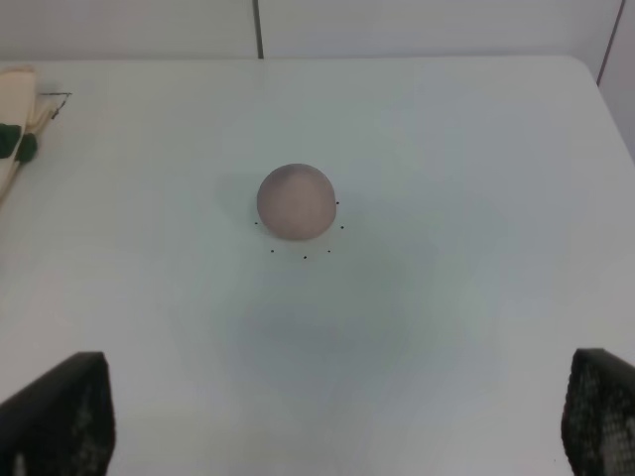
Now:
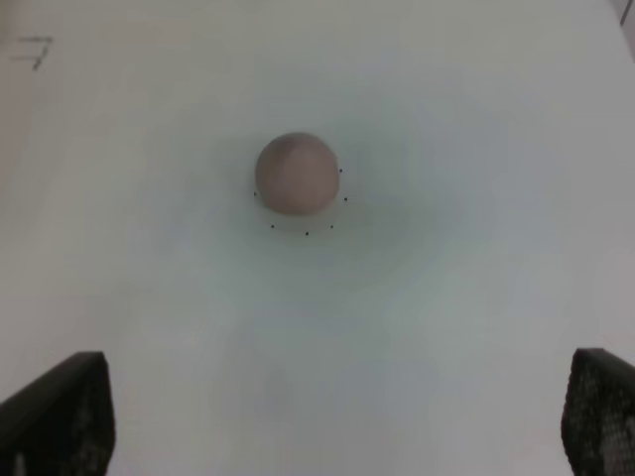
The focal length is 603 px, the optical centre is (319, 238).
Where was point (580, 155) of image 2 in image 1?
[565, 188]
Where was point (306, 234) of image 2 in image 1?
[304, 257]
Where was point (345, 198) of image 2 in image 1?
[342, 227]
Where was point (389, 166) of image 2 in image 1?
[384, 198]
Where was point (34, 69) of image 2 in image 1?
[52, 118]
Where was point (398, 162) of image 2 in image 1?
[392, 194]
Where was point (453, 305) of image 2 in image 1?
[449, 320]
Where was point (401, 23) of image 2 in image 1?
[392, 81]
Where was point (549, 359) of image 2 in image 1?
[545, 368]
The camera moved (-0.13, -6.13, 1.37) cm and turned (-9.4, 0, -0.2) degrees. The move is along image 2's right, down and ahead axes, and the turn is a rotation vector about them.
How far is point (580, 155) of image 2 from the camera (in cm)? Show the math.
Same point in image 1: (565, 188)
Lens distortion: small
Without the rotation = (565, 188) rotated by (9.4, 0, 0.2) degrees = (572, 87)
Parallax in y = 87 - 155 = -68 px
Pixels from centre = 87 - 238 = -151 px
Depth = (focal length * move down - pixels from centre * move ahead) / parallax = (603 * (-6.13) - (-151) * 1.37) / (-68) = (-3696.39 - (-206.87)) / (-68) = -3489.52 / (-68) = 51.3 cm
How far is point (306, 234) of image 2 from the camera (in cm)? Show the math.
Same point in image 1: (304, 257)
Lens distortion: small
Without the rotation = (304, 257) rotated by (9.4, 0, 0.2) degrees = (304, 158)
Parallax in y = 158 - 234 = -76 px
Pixels from centre = 158 - 238 = -80 px
Depth = (focal length * move down - pixels from centre * move ahead) / parallax = (603 * (-6.13) - (-80) * 1.37) / (-76) = (-3696.39 - (-109.6)) / (-76) = -3586.79 / (-76) = 47.2 cm
